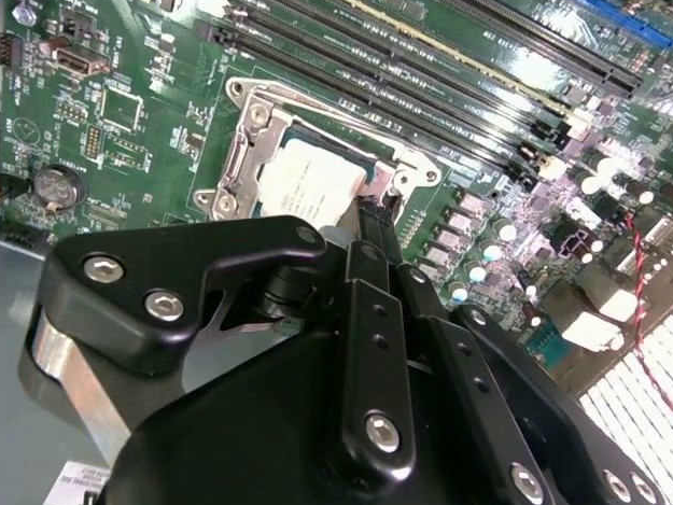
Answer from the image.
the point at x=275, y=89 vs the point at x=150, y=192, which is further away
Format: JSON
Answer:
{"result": "point at x=150, y=192"}
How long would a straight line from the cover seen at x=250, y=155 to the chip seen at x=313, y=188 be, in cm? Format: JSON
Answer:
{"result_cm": 3.2}
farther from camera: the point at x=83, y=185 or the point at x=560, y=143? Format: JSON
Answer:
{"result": "point at x=83, y=185"}
